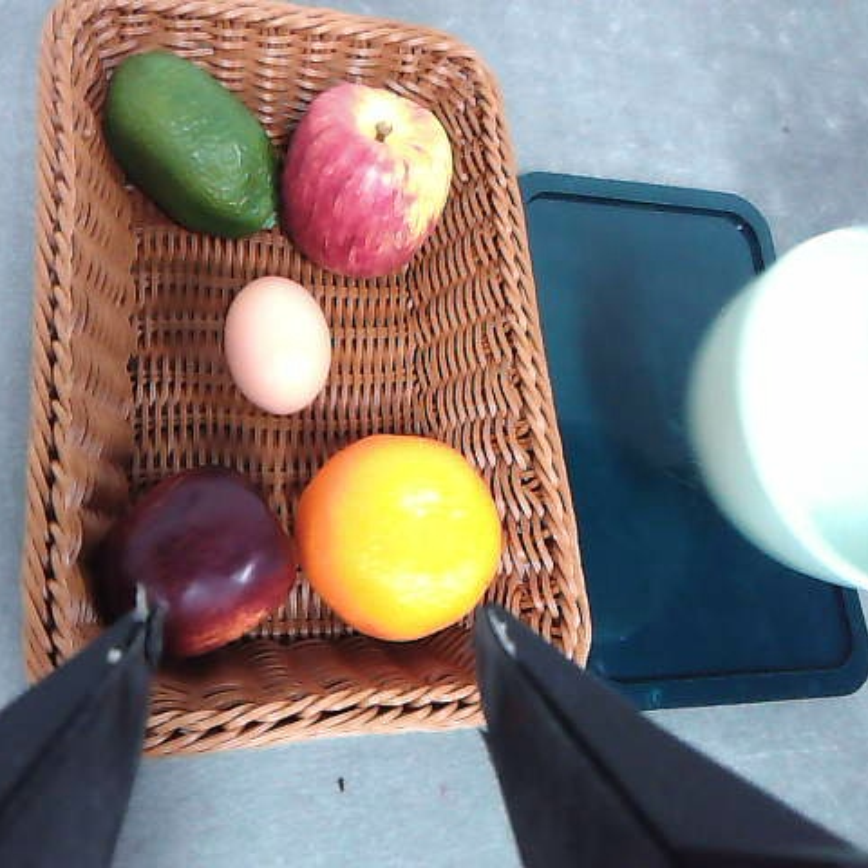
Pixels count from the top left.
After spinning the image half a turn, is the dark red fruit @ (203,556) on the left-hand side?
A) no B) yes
A
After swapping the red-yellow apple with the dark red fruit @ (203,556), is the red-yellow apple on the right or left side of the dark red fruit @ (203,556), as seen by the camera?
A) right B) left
B
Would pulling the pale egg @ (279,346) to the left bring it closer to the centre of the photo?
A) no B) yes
A
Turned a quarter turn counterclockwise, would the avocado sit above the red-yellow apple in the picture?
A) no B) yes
A
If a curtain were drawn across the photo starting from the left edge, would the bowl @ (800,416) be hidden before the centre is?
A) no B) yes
A
